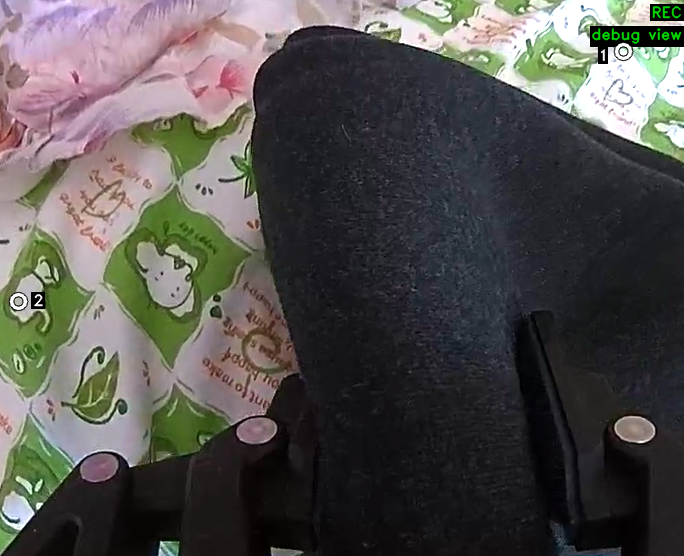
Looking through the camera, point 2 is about 15.5 cm away.
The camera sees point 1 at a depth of 24.7 cm.
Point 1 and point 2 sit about 30.7 cm from each other.
